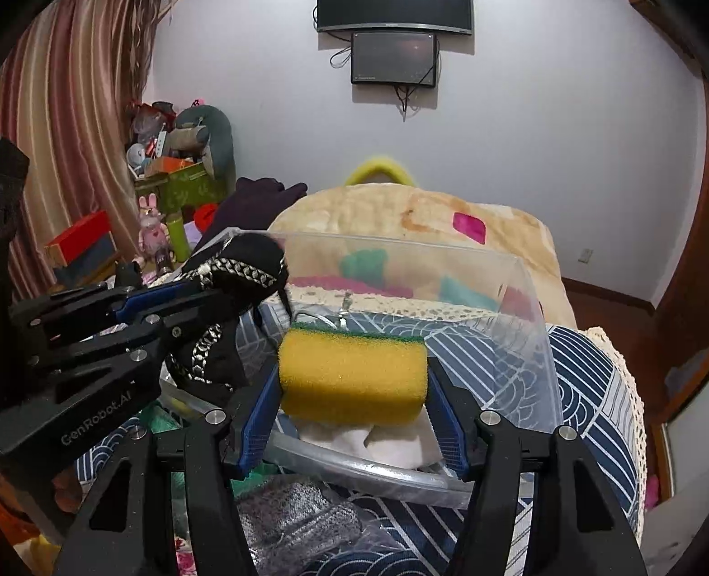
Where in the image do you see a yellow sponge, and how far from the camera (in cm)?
(353, 378), 9.9 cm

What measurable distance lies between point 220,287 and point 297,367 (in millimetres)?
71

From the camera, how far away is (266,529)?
81mm

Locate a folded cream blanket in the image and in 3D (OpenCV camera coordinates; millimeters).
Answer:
(403, 213), at (112, -172, 622)

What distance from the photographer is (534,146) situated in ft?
3.43

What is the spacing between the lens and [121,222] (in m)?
1.23

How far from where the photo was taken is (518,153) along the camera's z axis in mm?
1099

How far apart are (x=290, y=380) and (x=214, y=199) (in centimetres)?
170.1

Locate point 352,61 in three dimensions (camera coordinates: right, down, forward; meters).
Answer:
(-0.001, -1.061, 0.991)

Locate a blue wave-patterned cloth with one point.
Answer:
(593, 403)

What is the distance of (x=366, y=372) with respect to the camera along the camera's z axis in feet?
0.33

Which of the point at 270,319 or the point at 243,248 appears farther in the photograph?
the point at 270,319

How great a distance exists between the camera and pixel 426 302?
242 millimetres

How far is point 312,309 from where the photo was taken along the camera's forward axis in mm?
256

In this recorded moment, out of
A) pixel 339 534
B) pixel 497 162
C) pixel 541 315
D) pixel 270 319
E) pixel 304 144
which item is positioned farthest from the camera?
pixel 304 144

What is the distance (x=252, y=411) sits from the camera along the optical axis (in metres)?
0.08

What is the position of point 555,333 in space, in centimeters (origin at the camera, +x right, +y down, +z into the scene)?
(17.3, 3.8, 19.3)

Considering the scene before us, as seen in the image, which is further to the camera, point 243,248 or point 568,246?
point 568,246

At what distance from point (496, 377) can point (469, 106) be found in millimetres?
1350

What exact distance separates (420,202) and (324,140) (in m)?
0.95
